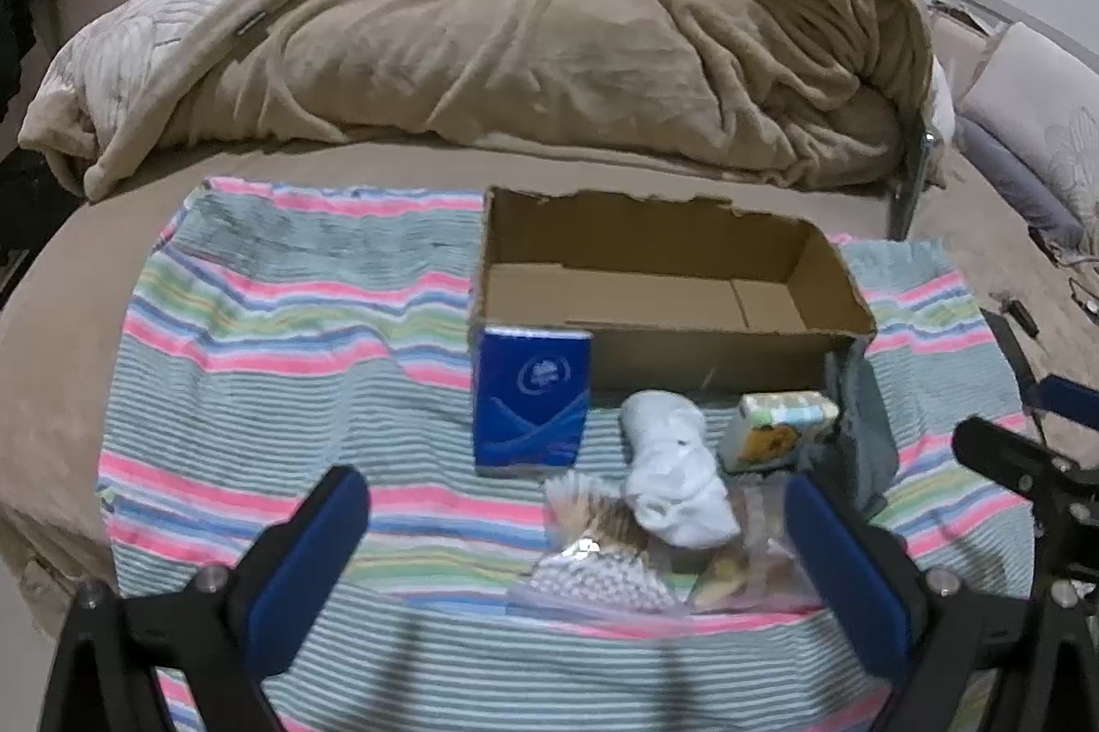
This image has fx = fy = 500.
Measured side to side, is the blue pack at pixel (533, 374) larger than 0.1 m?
No

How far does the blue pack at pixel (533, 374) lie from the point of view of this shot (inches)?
10 in

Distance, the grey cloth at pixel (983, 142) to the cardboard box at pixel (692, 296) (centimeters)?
130 cm

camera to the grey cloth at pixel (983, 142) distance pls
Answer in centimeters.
96 cm

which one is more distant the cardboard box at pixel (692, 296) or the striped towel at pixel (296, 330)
The cardboard box

